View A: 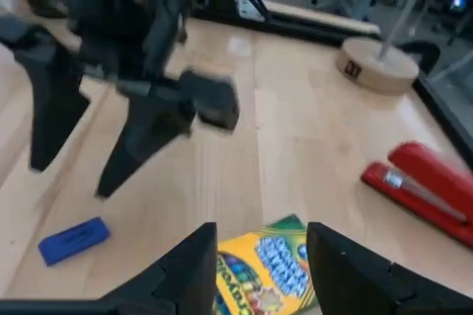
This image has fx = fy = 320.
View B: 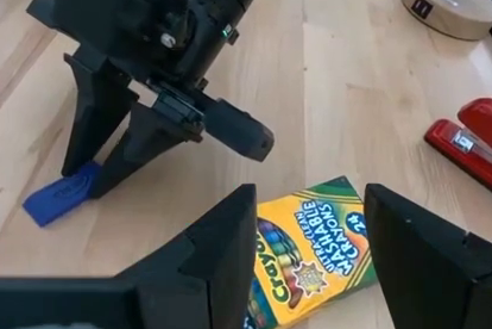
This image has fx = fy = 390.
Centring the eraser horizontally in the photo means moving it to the right.
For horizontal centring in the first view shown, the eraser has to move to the right.
